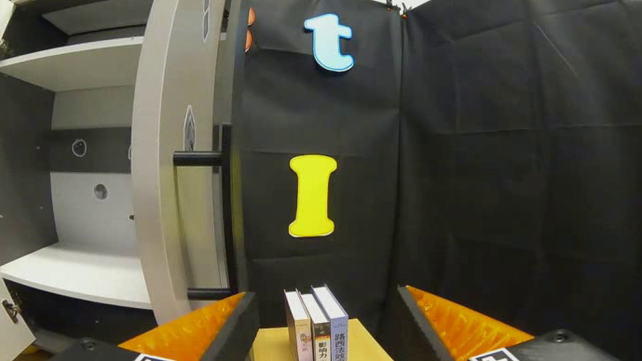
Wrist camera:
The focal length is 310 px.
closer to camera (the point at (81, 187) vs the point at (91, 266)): point at (91, 266)
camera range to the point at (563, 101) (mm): 576
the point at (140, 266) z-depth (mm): 539
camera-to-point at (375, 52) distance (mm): 1107
